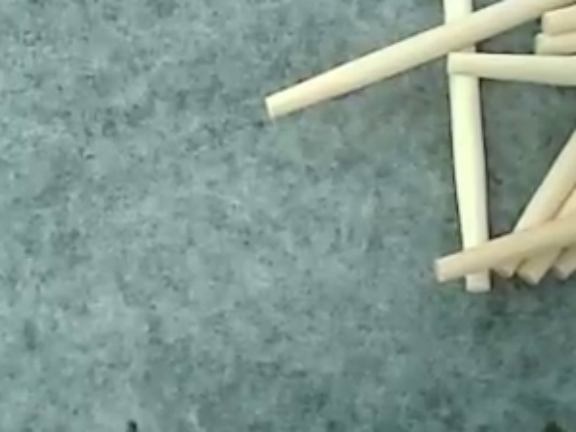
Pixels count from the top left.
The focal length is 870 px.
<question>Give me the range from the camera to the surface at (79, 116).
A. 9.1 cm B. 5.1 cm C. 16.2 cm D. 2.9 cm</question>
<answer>C</answer>
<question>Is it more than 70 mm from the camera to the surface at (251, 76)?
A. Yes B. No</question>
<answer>A</answer>
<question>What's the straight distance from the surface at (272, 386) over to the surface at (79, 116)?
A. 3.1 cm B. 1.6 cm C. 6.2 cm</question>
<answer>C</answer>
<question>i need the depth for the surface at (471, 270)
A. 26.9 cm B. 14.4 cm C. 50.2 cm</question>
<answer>B</answer>
